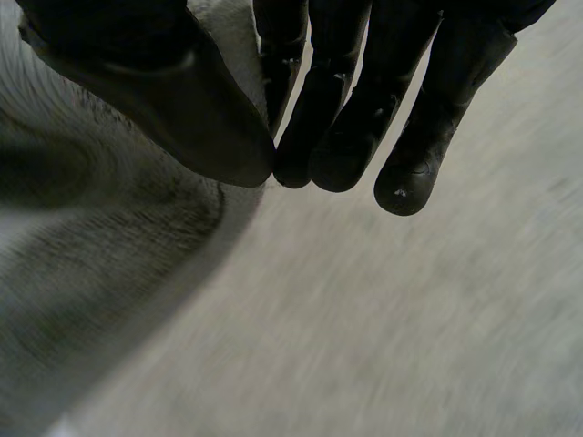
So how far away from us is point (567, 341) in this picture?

53.4 cm

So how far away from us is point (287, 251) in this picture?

58.4 cm

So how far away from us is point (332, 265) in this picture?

57.6 cm

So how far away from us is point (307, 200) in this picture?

60.3 cm

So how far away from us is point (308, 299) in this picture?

56.4 cm

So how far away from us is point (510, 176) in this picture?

60.2 cm

